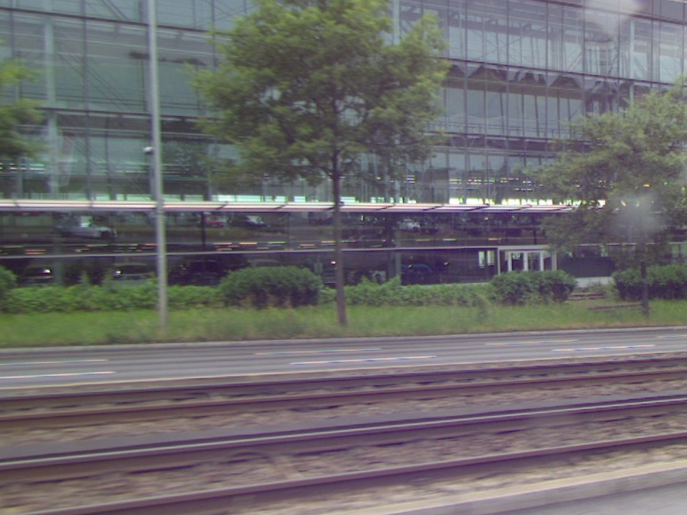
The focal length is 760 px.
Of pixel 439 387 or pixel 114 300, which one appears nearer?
pixel 439 387

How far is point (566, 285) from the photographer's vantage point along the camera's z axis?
3321 cm

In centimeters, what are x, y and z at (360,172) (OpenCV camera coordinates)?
(58, -249, 2343)

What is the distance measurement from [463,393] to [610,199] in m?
17.6

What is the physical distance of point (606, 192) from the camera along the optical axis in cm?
2401

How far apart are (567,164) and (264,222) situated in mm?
31106

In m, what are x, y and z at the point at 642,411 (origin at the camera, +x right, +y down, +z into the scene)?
(3.28, 1.65, 7.90)

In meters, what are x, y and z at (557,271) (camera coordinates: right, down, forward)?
(9.63, 0.59, 33.04)

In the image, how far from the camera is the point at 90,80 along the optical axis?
34543 mm

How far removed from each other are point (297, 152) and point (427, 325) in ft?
21.4

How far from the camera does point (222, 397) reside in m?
8.63

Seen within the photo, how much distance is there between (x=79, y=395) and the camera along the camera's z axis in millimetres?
9681

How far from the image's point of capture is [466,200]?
36945mm

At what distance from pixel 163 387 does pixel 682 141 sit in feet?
74.6

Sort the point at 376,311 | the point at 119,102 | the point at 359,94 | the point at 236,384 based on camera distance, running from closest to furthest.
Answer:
the point at 236,384
the point at 359,94
the point at 376,311
the point at 119,102

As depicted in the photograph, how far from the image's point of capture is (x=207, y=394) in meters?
9.94

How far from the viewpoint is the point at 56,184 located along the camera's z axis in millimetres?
33699

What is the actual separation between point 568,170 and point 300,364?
16.8 m

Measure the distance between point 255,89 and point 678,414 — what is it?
1780 cm

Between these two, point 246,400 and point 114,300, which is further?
point 114,300

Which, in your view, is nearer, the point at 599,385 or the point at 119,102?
the point at 599,385

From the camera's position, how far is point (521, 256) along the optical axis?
40.8 meters

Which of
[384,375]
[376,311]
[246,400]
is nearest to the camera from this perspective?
[246,400]
